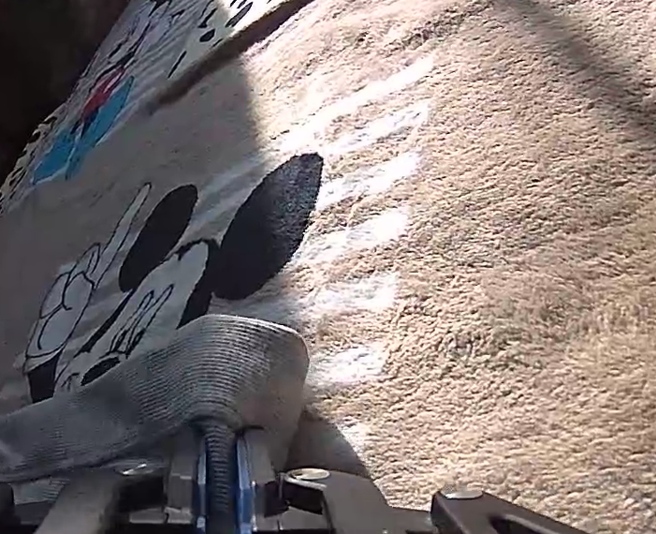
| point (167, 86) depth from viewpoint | 19.4 inches |
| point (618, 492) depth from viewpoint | 4.6 inches |
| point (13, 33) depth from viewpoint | 73.7 inches |
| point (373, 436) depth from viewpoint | 6.6 inches |
